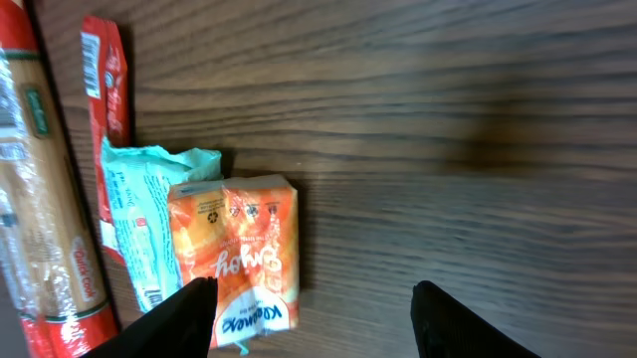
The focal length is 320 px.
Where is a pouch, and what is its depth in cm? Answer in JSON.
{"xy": [240, 253], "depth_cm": 14.2}
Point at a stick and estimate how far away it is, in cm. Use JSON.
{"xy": [106, 89], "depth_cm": 17.5}
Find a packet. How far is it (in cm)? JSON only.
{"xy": [143, 229], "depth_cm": 17.6}
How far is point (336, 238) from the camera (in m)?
0.16
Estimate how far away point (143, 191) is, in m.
0.16
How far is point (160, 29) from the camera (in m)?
0.16
